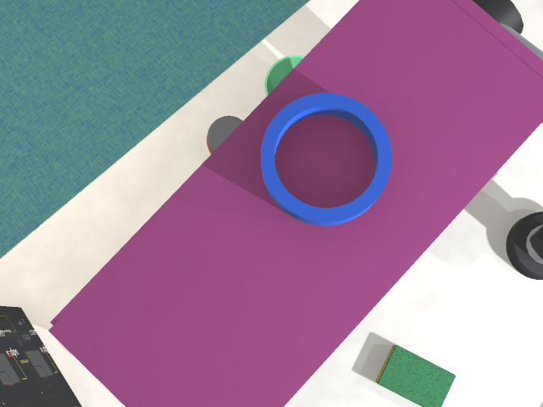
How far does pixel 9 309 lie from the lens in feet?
3.726

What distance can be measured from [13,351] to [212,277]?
52.7cm

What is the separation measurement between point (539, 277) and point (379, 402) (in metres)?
0.287

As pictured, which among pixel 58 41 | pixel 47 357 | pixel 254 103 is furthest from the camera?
pixel 58 41

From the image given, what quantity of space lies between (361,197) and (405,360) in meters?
0.606

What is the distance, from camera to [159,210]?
620 mm

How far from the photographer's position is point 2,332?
3.418 ft

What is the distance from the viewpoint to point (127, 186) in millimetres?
1218

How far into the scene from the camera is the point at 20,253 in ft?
3.953

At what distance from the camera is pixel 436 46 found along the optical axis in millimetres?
637

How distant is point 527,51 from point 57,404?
2.457ft

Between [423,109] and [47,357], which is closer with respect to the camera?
[423,109]

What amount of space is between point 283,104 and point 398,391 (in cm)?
63.2

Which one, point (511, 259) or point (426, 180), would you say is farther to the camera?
point (511, 259)

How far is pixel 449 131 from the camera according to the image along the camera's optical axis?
2.056ft

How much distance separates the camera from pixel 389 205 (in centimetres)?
61.9

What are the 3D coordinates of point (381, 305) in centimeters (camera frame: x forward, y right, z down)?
(118.8, 15.9, 14.8)

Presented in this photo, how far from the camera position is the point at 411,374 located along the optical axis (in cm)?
114.3

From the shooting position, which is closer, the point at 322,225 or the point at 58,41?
the point at 322,225

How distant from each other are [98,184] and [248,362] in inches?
26.64

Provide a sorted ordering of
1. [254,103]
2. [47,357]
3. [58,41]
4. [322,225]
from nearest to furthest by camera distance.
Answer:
[322,225]
[47,357]
[254,103]
[58,41]

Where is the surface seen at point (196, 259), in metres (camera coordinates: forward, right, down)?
(0.614, -0.056, 0.042)

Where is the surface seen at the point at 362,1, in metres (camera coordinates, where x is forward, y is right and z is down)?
(0.643, 0.071, -0.158)
